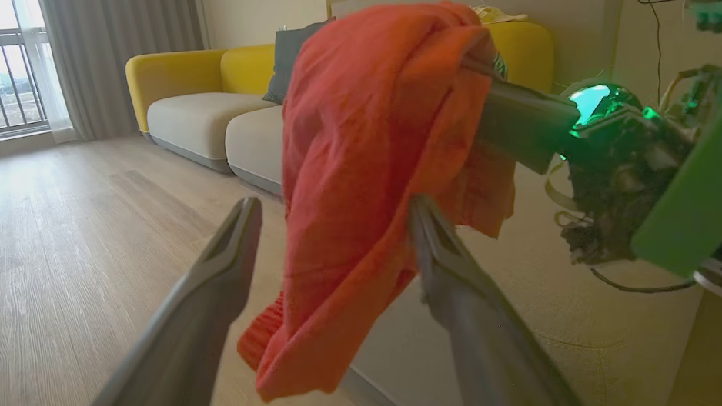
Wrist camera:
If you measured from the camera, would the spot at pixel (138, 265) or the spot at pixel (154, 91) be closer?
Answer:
The spot at pixel (138, 265)
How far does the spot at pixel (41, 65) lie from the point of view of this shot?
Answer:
2.64 m
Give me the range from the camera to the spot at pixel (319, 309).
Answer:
0.13 m
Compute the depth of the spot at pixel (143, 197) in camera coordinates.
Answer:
1.72 m
